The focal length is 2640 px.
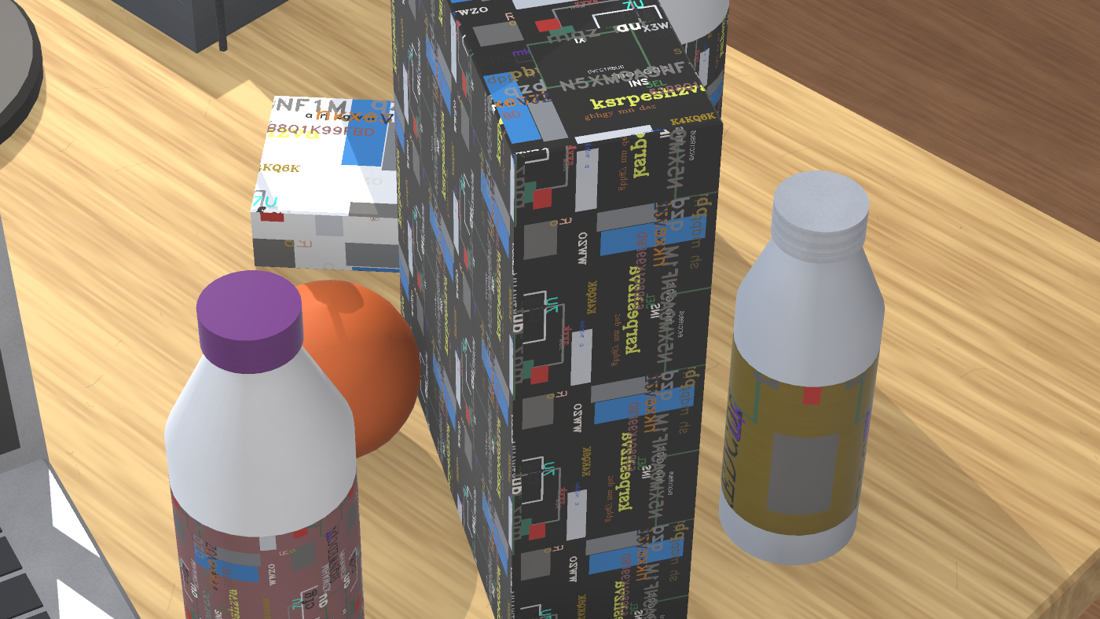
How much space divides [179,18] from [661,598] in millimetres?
377

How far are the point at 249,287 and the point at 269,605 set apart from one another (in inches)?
4.07

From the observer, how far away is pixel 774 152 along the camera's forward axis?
3.518 ft

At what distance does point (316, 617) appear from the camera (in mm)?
810

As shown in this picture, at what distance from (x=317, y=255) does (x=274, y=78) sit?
0.405 ft

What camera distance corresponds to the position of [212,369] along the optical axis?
0.761 metres

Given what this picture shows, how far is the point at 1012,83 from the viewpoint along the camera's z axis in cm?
253.2

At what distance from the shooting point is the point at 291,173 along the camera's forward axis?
1.012 m

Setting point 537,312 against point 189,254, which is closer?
point 537,312

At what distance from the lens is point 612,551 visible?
2.775 ft

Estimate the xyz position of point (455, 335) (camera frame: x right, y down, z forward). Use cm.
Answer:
(-3.1, 0.9, 86.5)

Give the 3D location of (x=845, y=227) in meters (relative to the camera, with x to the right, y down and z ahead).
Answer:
(0.091, -0.025, 0.818)

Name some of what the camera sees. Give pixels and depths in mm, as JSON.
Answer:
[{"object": "bottle", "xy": [802, 376], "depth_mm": 846}]

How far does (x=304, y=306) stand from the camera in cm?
90.6

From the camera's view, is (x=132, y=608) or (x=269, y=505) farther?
(x=132, y=608)

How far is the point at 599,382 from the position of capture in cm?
79.3

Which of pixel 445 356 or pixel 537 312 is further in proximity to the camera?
pixel 445 356

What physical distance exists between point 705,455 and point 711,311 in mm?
76
